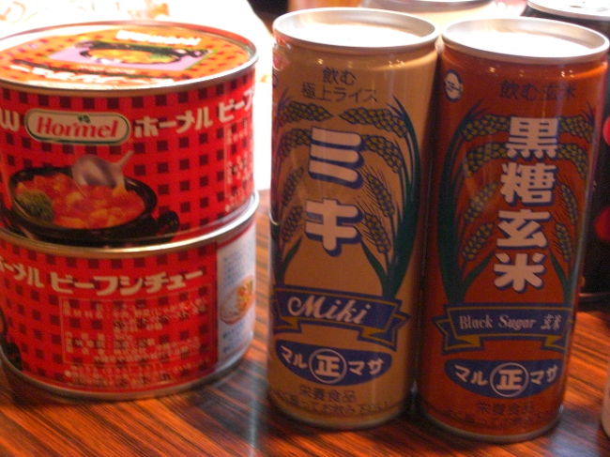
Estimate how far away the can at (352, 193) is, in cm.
40.6
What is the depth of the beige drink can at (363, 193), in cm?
40.6
